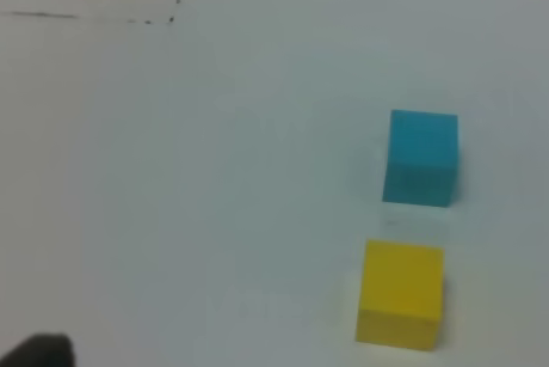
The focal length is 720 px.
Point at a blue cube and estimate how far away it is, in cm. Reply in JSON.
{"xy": [419, 158], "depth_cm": 40.5}
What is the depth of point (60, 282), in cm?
39.3
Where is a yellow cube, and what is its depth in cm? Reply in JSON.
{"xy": [401, 294], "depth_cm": 35.3}
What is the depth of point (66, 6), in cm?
54.0
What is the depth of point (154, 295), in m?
0.388
